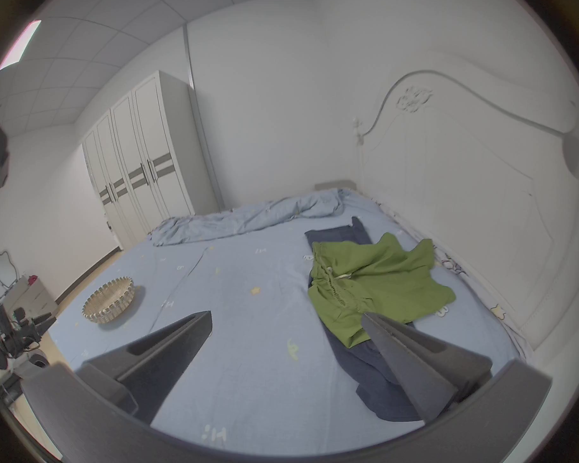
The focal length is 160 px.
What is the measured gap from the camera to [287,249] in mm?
679

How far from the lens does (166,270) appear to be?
26.32 inches

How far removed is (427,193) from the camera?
511mm

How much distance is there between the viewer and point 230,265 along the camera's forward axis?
2.097 feet

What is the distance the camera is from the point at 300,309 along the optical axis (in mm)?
401

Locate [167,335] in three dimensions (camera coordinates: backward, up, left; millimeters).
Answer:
(-53, -45, 53)

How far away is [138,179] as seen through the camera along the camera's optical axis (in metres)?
1.284

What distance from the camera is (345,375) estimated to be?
237 millimetres

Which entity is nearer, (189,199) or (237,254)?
(237,254)

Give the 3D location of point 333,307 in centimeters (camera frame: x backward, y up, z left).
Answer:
(-34.8, -17.2, -10.1)

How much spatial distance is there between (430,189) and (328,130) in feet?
4.554

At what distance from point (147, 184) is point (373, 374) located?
2064mm

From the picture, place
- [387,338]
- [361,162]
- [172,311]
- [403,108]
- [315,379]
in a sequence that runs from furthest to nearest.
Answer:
[361,162]
[403,108]
[172,311]
[315,379]
[387,338]

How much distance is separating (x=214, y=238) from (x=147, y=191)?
3.981 feet

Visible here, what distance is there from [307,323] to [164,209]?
1770 millimetres

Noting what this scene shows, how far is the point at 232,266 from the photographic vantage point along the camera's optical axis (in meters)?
0.632

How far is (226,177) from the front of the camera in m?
1.789

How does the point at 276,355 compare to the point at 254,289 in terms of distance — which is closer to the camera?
the point at 276,355

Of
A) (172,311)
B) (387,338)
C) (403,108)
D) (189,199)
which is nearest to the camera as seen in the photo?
(387,338)

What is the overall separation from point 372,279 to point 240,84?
2.046 m

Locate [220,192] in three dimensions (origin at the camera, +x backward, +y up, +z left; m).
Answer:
(-1.865, 0.475, 0.827)

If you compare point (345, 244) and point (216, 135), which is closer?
point (345, 244)

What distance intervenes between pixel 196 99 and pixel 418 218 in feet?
7.409
